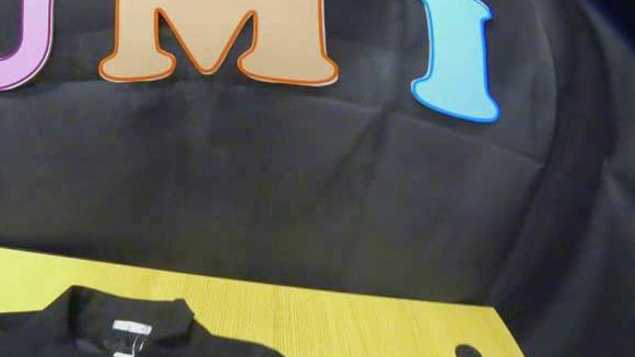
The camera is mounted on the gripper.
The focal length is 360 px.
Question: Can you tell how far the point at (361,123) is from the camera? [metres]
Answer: About 0.56 m.

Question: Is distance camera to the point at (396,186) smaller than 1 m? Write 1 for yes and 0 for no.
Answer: 1

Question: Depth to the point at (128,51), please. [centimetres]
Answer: About 47 cm.

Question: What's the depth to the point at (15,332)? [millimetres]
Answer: About 264 mm.

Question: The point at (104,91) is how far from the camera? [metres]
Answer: About 0.49 m.

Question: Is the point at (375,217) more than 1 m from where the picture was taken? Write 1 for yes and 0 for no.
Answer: 0

